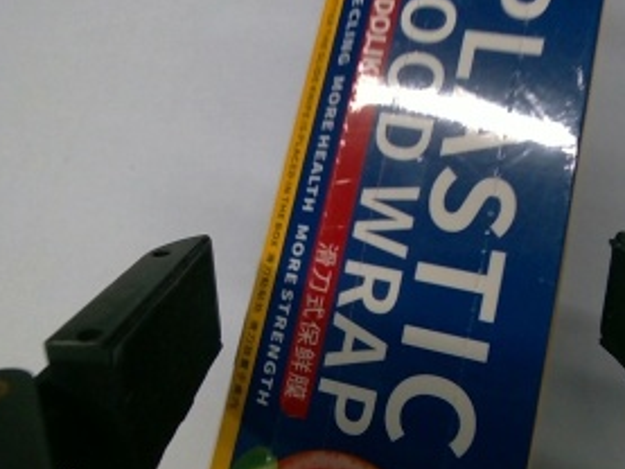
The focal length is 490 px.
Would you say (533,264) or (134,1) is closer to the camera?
(533,264)

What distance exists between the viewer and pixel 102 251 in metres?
0.171

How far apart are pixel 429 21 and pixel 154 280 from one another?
6.4 centimetres

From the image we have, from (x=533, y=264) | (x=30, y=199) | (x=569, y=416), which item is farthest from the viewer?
(x=30, y=199)

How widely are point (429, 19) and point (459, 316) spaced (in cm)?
5.2

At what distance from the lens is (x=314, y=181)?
87 mm

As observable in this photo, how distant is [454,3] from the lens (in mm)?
84

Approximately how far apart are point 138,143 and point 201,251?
0.322 ft

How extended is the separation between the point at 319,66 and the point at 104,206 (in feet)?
0.365

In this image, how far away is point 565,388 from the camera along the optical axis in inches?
4.75

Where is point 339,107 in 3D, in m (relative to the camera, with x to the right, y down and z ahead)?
(0.005, -0.023, 0.087)

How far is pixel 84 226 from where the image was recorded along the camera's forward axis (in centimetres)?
17.5

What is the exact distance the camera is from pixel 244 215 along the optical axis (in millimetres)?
157

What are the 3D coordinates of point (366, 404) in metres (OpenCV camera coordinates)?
(0.009, 0.027, 0.078)

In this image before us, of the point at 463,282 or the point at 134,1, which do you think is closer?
the point at 463,282

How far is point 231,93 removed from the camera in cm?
16.6

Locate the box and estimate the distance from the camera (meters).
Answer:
(445,226), 0.078 meters

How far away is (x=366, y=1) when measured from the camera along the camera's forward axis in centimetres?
8.9
